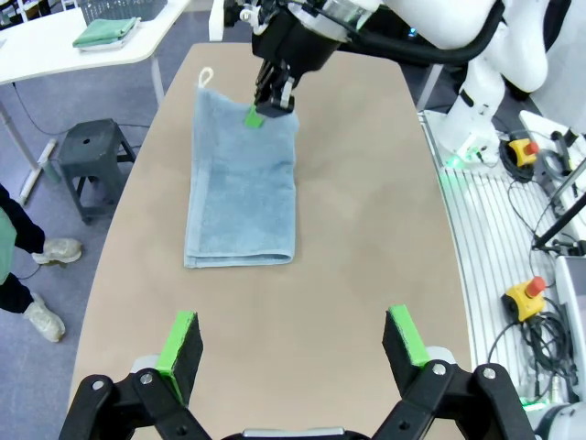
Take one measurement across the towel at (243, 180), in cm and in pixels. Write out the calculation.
Real span: about 18.2 cm
Edge pixels: (191, 177), (294, 184)
Span in pixels = sqrt((294 - 191)^2 + (184 - 177)^2) = 103 px
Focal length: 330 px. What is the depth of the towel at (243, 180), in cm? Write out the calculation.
Depth = focal length * real span / span in pixels = 330 * 18.2 / 103 = 58.3 cm
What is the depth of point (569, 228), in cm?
75.3
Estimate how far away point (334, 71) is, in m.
0.796
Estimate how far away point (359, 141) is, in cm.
65.9
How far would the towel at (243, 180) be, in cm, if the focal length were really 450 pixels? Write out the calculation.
Depth = focal length * real span / span in pixels = 450 * 18.2 / 103 = 79.5 cm
